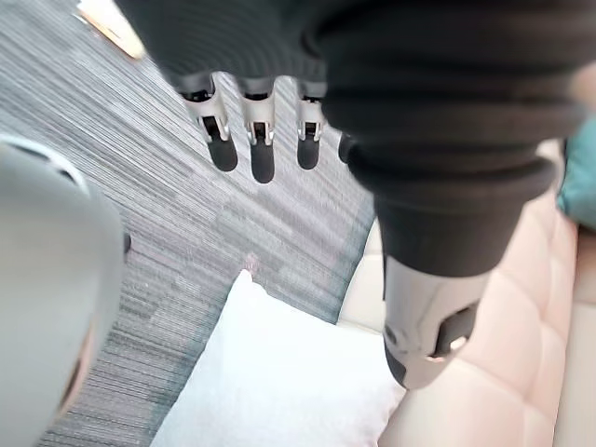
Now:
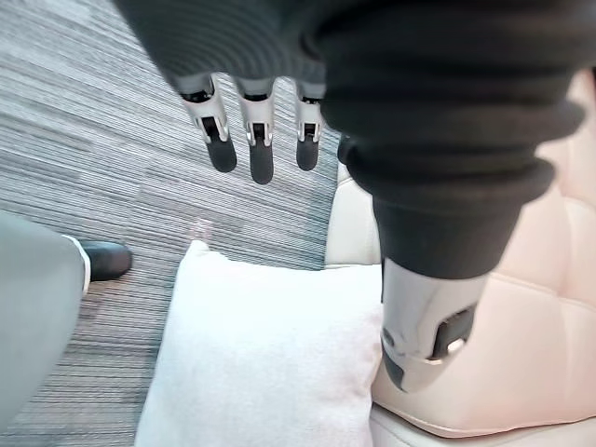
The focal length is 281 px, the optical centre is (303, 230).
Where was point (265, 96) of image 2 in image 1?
on the gripper
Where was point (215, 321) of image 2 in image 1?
[260, 352]
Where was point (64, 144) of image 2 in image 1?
[173, 167]
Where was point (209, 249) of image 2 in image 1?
[253, 280]
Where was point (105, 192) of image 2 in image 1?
[191, 214]
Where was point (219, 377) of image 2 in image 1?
[256, 402]
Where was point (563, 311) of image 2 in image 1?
[525, 418]
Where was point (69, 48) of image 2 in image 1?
hidden
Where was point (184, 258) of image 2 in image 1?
[233, 284]
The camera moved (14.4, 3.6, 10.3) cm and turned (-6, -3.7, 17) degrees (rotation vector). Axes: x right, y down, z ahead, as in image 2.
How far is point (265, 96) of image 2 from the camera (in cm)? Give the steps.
Same point in image 1: it moves with the camera, so can't triangulate
Depth by eye ≈ 12.8 cm
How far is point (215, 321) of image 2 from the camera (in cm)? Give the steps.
Same point in image 1: (260, 352)
Lens distortion: small
Corrected for the turn = (260, 352) rotated by (6, 3.7, -17) degrees = (311, 323)
Disparity in x = 311 − 215 = 96 px
Pixels from centre = 311 − 303 = 8 px
Depth = (focal length × move right − pixels from centre × move ahead) / disparity = (281 × 14.4 − 8 × 10.3) / 96 = (4046.4 − 82.4) / 96 = 3964 / 96 = 41.3 cm
